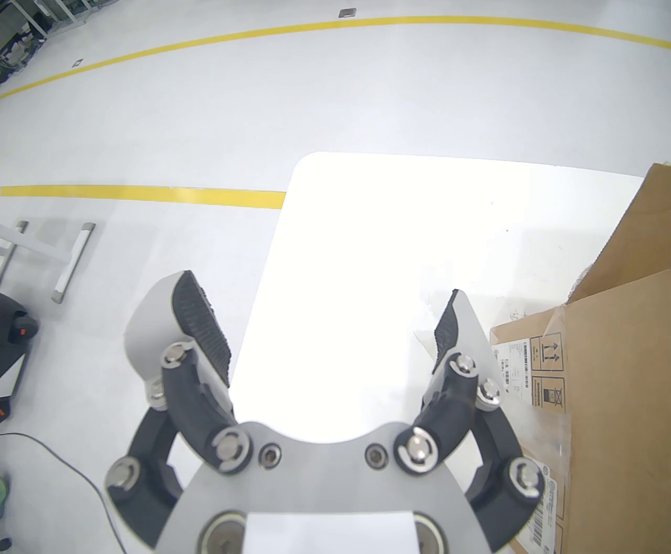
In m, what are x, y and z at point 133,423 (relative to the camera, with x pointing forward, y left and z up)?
(1.009, 0.816, -0.607)

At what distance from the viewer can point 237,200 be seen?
1.278m

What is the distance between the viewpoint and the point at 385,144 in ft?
4.088

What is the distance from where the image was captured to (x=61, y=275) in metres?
1.282

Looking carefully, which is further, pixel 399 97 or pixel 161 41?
pixel 161 41

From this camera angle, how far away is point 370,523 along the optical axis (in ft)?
0.167

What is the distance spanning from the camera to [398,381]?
35.5 cm

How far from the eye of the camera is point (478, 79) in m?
1.290

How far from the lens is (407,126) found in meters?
1.260

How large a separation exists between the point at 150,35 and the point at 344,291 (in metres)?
3.138

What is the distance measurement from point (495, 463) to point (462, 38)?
2.173 meters

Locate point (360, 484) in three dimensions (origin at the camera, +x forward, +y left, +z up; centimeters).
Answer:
(5.6, -0.8, -4.8)

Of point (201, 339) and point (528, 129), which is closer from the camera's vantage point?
point (201, 339)

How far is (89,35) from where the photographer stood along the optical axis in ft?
7.564

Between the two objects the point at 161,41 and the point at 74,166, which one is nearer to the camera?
the point at 74,166

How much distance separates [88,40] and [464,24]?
357.6cm

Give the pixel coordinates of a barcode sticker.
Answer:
(516, 362)

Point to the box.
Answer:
[619,378]

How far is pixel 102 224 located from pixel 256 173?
951mm
